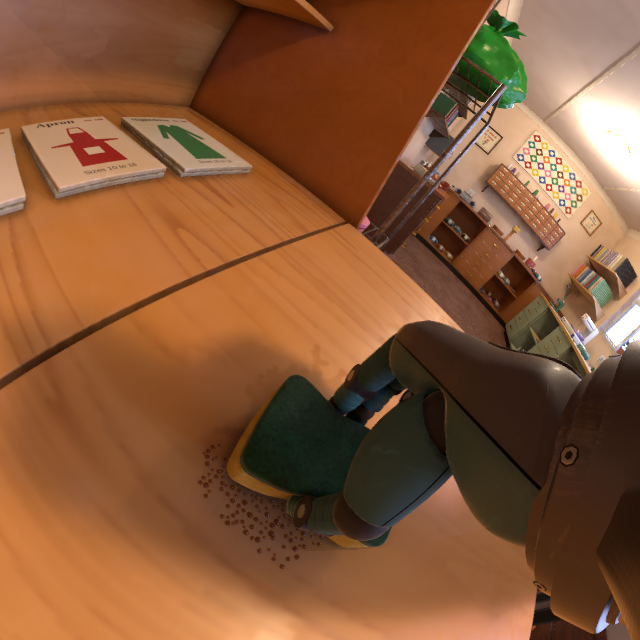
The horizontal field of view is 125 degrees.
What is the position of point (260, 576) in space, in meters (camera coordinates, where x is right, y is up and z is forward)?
(-0.031, -0.134, 0.110)

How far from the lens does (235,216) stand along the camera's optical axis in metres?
0.32

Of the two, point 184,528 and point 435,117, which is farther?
point 435,117

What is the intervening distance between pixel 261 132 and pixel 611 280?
4314mm

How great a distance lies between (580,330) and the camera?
8.699 ft

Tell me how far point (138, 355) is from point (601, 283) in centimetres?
413.1

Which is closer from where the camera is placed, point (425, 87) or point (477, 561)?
point (477, 561)

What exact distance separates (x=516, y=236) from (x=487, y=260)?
0.74m

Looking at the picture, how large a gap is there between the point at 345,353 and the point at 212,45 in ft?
2.30

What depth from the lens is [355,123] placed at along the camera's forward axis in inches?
16.34

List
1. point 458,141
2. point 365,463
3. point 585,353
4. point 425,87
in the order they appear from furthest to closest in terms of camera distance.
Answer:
point 585,353 > point 458,141 > point 425,87 > point 365,463

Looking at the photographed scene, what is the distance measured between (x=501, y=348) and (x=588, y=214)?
4.83m

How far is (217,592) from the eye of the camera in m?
0.09

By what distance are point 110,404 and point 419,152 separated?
11.985 ft

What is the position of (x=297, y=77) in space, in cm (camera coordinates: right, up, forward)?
(-4.1, 44.7, 41.1)

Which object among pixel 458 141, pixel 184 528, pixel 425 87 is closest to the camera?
pixel 184 528

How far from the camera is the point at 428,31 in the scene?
28.5cm

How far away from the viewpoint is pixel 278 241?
0.33 metres

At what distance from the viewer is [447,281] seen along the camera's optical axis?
3277 millimetres

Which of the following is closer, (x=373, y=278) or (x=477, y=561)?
(x=477, y=561)

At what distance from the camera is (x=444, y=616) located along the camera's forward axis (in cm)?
12.6

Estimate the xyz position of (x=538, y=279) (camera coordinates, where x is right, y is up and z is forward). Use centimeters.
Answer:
(292.5, 54.2, 315.1)

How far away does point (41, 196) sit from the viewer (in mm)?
167
